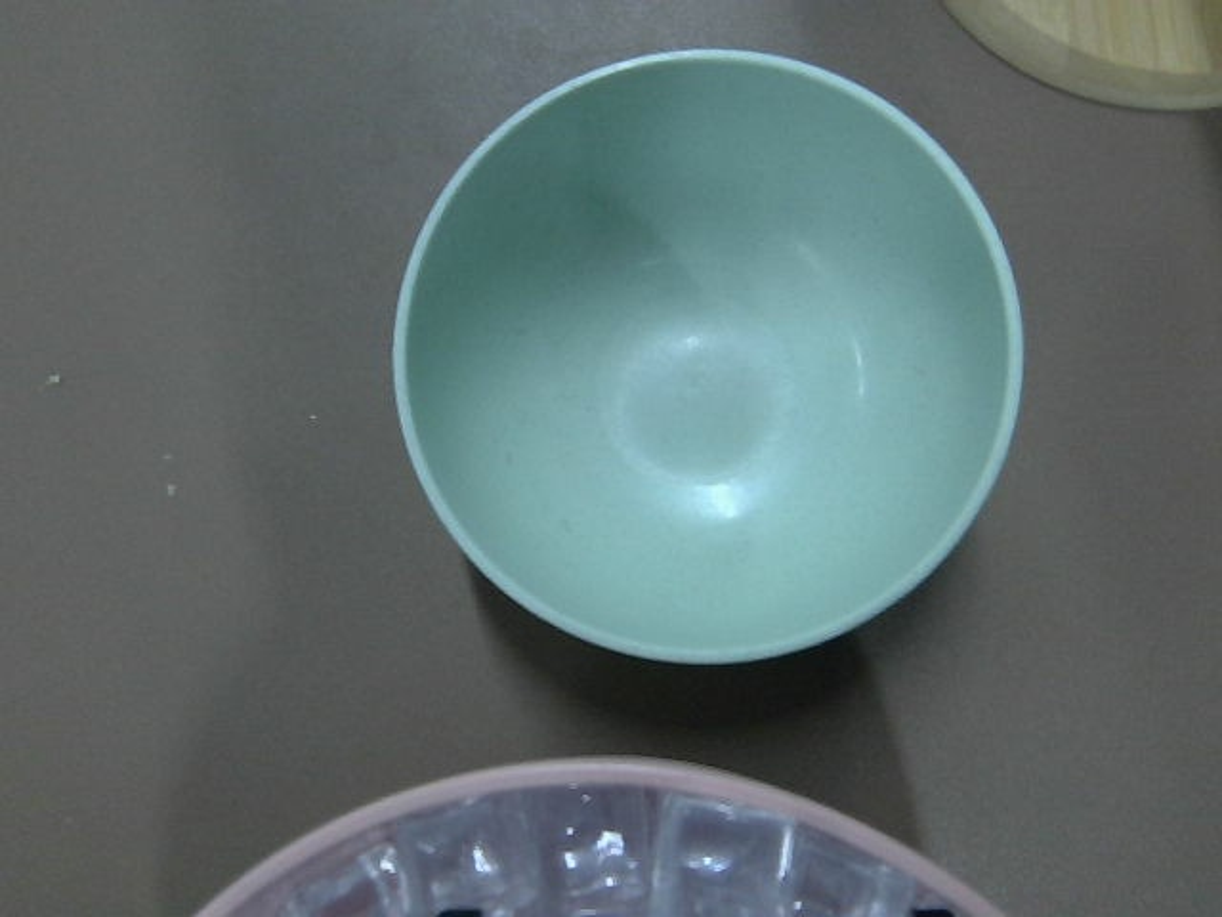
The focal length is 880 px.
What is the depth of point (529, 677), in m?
0.242
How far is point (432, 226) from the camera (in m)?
0.197
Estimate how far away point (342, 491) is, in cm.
25.1
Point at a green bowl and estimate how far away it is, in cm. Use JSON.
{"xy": [711, 333], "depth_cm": 24.4}
